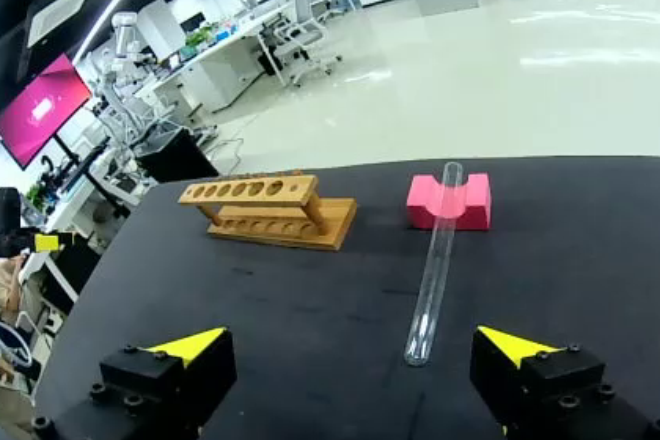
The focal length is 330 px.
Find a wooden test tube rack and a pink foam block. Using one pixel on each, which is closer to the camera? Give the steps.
Wooden test tube rack: at (272, 216), depth ≈ 42.8 cm
Pink foam block: at (467, 205), depth ≈ 29.7 cm
Comparison: 29.7 < 42.8
Closer to the camera: pink foam block
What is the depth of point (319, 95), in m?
2.752
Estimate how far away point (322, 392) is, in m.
0.264
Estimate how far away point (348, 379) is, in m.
0.264
